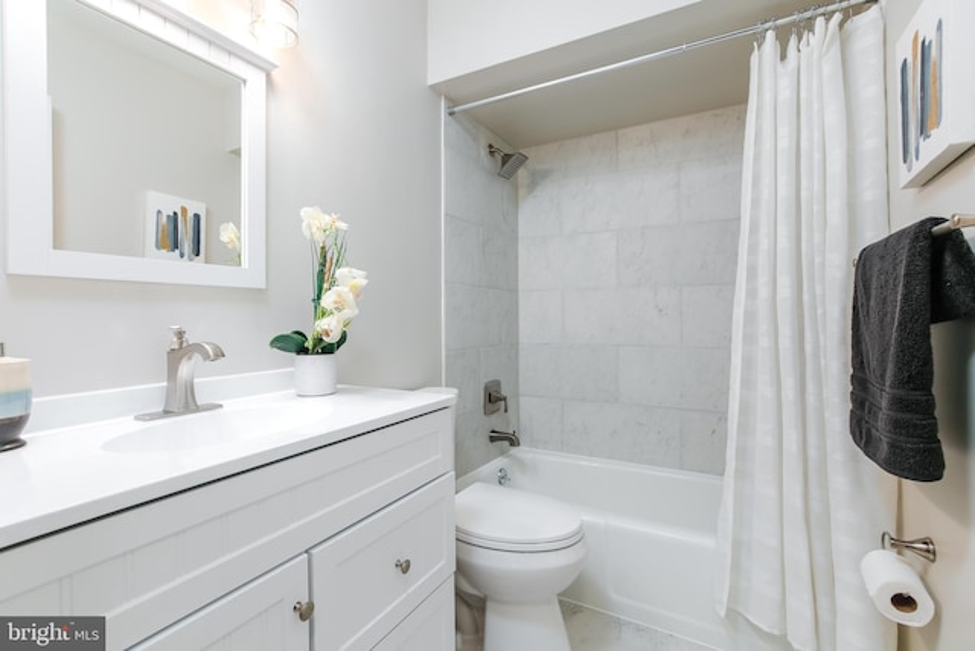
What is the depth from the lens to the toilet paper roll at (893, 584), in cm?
91.9
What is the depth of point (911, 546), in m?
0.917
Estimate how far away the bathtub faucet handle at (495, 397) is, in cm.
231.6
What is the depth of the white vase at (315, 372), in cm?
120.7
